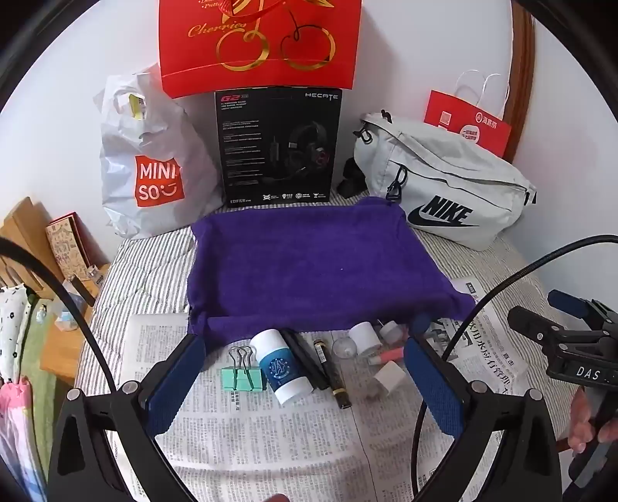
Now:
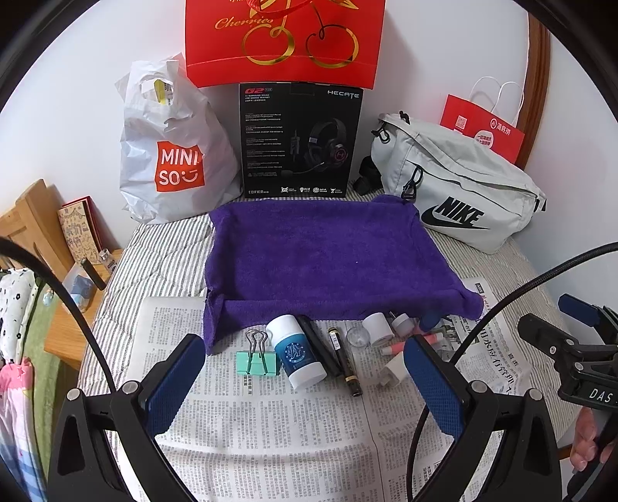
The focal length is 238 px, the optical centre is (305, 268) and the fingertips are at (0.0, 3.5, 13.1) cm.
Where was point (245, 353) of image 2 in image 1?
[230, 370]
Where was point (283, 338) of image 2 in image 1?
[267, 354]
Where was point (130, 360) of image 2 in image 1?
[120, 379]
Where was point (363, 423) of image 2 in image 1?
[353, 435]
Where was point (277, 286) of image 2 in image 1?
[262, 299]
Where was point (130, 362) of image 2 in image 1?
[120, 381]
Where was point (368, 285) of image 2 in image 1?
[355, 292]
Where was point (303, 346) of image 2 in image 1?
[287, 361]
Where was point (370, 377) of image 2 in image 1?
[359, 388]
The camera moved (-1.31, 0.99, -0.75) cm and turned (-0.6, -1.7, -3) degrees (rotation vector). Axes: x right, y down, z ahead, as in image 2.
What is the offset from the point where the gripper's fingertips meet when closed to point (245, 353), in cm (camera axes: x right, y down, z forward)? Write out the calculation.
Same point in image 1: (230, 370)
Lens distortion: too large to triangulate
Depth ≈ 22.6 cm
Right of the camera ≈ -6.1 cm
Down from the camera ≈ 8.7 cm
From the fingertips = (right, down, depth) − fingertips = (-6.1, 8.7, 22.6) − (0.0, 3.5, 13.1) = (-6.1, 5.2, 9.5) cm
Between the fingers? no
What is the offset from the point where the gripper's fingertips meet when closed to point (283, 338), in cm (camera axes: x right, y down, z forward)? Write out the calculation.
Same point in image 1: (267, 354)
Lens distortion: too large to triangulate
Depth ≈ 22.9 cm
Right of the camera ≈ -2.2 cm
Down from the camera ≈ 7.1 cm
From the fingertips = (right, down, depth) − fingertips = (-2.2, 7.1, 22.9) − (0.0, 3.5, 13.1) = (-2.2, 3.6, 9.8) cm
Between the fingers? no
